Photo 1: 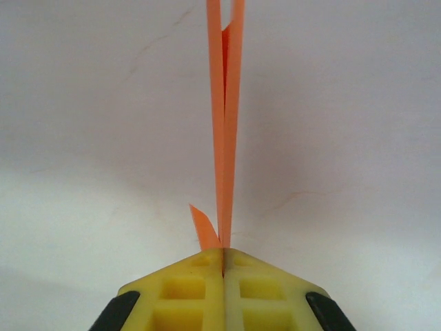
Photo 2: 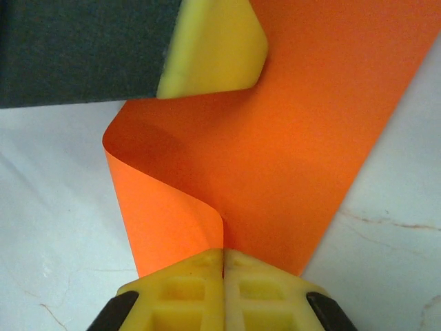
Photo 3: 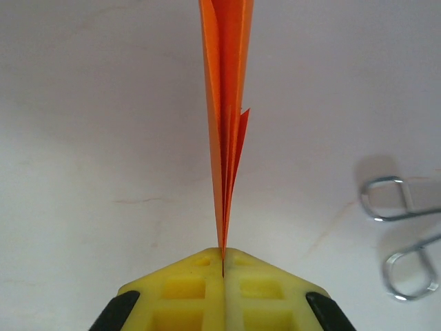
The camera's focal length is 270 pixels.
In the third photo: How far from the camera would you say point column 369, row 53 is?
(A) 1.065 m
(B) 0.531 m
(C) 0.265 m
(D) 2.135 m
C
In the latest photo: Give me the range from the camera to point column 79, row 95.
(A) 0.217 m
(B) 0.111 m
A
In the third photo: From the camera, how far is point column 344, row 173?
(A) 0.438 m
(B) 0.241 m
B
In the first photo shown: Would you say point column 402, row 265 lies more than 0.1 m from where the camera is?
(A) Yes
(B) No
A
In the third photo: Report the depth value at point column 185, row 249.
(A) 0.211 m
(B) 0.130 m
A
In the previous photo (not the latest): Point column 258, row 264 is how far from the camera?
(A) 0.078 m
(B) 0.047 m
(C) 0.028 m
A
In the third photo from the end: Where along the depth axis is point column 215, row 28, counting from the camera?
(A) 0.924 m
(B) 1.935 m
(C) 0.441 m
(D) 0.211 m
D
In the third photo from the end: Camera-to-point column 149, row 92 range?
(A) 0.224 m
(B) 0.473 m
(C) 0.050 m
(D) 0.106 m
A
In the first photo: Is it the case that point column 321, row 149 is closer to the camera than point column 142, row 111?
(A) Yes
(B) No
A
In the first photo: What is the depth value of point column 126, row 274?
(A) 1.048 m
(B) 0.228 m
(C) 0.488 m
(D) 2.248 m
B
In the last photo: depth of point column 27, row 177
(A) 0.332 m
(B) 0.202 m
B
